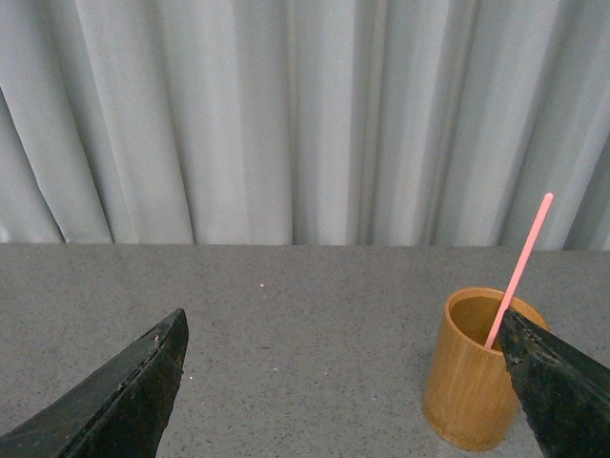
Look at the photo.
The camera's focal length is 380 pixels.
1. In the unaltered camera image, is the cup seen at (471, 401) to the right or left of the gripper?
right
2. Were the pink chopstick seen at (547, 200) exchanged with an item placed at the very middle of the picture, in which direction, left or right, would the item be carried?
right
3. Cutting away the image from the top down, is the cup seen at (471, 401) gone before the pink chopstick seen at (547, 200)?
no
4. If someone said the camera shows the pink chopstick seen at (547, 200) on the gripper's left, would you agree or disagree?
disagree
